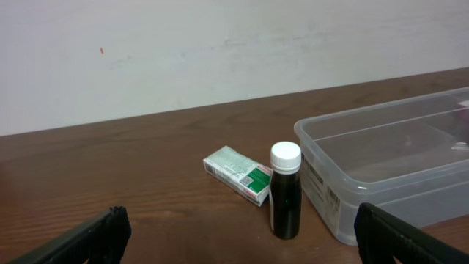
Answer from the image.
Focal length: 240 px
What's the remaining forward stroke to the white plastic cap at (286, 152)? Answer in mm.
125mm
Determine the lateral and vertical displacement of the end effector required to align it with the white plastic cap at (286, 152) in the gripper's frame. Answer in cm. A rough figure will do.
Right 5cm / down 5cm
